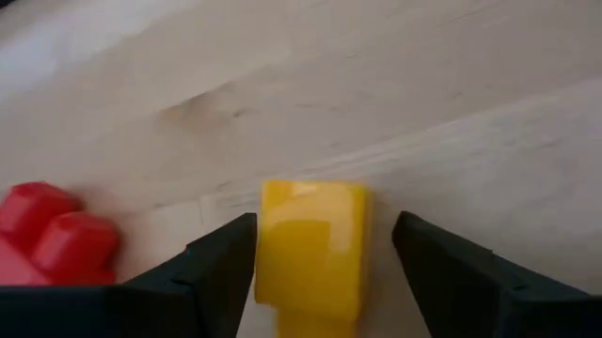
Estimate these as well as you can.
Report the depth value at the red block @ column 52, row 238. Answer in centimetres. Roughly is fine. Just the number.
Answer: 13
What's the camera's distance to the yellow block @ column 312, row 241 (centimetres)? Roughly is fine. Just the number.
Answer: 9
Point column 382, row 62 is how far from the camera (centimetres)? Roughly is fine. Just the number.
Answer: 12
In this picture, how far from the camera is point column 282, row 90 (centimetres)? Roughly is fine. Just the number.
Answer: 13
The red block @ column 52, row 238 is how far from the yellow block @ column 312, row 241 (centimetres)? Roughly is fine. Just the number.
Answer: 11
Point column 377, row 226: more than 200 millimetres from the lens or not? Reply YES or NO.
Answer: NO
